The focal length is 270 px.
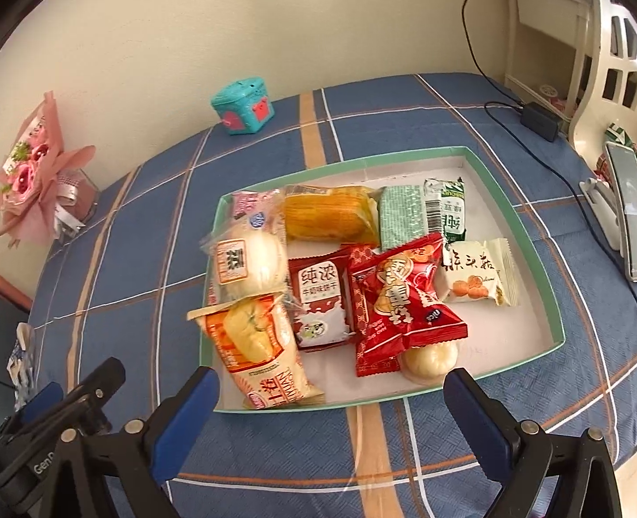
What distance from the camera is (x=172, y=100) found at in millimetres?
463

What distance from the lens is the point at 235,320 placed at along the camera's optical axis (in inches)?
6.02

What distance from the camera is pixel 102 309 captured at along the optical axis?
12.07 inches

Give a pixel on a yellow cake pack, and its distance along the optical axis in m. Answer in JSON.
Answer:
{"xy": [329, 217], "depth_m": 0.225}

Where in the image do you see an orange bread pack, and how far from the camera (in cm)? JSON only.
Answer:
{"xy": [257, 345], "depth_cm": 15.2}

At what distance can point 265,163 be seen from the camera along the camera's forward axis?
354 mm

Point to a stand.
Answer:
(603, 210)

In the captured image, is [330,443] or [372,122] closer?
[330,443]

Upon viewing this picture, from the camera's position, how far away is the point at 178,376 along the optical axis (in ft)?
0.733

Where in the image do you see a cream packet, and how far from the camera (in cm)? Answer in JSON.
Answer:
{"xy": [478, 278], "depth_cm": 18.5}

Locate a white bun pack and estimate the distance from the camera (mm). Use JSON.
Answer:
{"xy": [247, 260], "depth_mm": 183}

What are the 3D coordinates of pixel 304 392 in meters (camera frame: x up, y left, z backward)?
(-0.092, 0.011, -0.172)

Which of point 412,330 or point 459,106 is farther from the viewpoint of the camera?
point 459,106

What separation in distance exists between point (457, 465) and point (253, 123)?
1.671 ft

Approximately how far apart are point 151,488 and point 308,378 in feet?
0.549

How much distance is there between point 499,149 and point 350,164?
0.208 m

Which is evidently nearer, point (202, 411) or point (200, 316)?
point (202, 411)

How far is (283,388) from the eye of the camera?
0.162 meters

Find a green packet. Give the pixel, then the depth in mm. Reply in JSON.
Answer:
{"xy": [401, 215], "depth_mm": 203}

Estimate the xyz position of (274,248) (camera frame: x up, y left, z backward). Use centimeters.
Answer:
(0.8, 3.2, -19.6)

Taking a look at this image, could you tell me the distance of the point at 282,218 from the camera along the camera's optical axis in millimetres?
217

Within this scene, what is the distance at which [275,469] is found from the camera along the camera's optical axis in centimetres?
15.7

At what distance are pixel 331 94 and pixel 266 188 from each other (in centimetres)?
28.0
